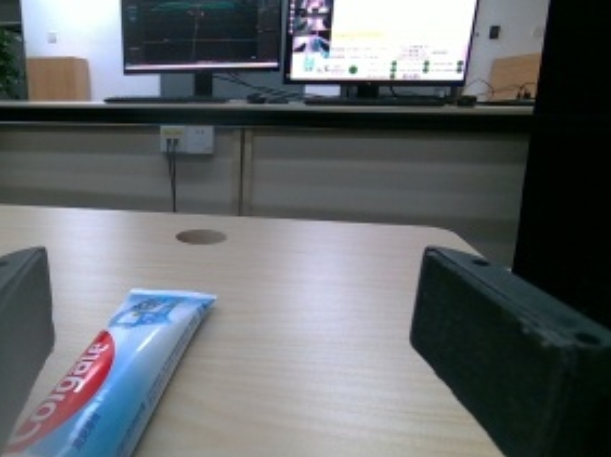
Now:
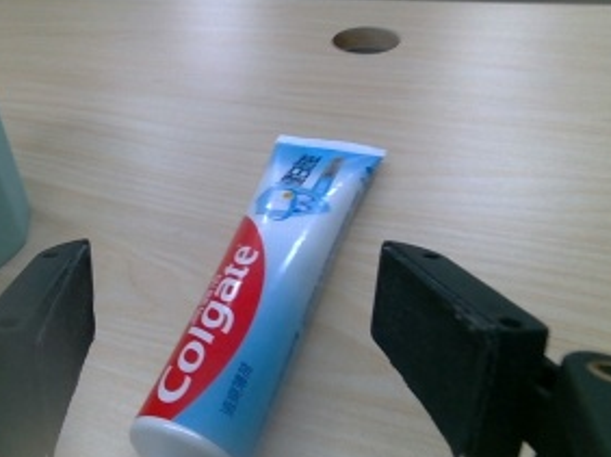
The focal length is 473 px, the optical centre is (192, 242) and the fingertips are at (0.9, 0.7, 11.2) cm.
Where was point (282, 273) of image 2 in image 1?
[130, 361]
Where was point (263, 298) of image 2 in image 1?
[112, 372]
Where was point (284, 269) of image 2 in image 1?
[132, 358]
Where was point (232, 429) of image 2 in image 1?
out of view
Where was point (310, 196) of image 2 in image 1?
[155, 315]
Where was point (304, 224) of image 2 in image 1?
[150, 330]
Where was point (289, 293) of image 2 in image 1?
[135, 373]
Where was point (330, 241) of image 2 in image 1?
[173, 344]
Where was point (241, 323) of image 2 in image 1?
[91, 387]
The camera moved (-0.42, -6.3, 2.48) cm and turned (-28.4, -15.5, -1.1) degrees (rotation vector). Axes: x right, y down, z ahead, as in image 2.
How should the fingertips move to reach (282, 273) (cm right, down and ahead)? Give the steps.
Match in image 1: (130, 361)
Lens distortion: small
Corrected for the turn = (130, 361) rotated by (28.4, 15.5, 1.1) degrees = (262, 120)
Parallax in y = 120 − 273 = -153 px
Pixels from centre = 120 − 242 = -122 px
Depth = (focal length × move down − pixels from centre × move ahead) ÷ parallax = (473 × (-6.3) − (-122) × 2.48) ÷ (-153) = (-2979.9 − (-302.56)) ÷ (-153) = -2677.34 ÷ (-153) = 17.5 cm
Right of the camera = (x − centre x) × depth ÷ focal length = (282 − 192) × 17.5 ÷ 473 = 3.3 cm
Down from the camera = (y − centre y) × depth ÷ focal length = (273 − 242) × 17.5 ÷ 473 = 1.1 cm
From the fingertips = (right, down, depth) − fingertips = (3.3, 1.1, 17.5) − (0.9, 0.7, 11.2) = (2.4, 0.4, 6.3) cm
Between the fingers? no
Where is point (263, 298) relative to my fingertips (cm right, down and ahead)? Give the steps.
Match in image 1: (112, 372)
Lens distortion: small
Corrected for the turn = (112, 372) rotated by (28.4, 15.5, 1.1) degrees = (244, 131)
Parallax in y = 131 − 298 = -167 px
Pixels from centre = 131 − 242 = -111 px
Depth = (focal length × move down − pixels from centre × move ahead) ÷ parallax = (473 × (-6.3) − (-111) × 2.48) ÷ (-167) = (-2979.9 − (-275.28)) ÷ (-167) = -2704.62 ÷ (-167) = 16.2 cm
Right of the camera = (x − centre x) × depth ÷ focal length = (263 − 192) × 16.2 ÷ 473 = 2.4 cm
Down from the camera = (y − centre y) × depth ÷ focal length = (298 − 242) × 16.2 ÷ 473 = 1.9 cm
From the fingertips = (right, down, depth) − fingertips = (2.4, 1.9, 16.2) − (0.9, 0.7, 11.2) = (1.5, 1.2, 5.0) cm
Between the fingers? no
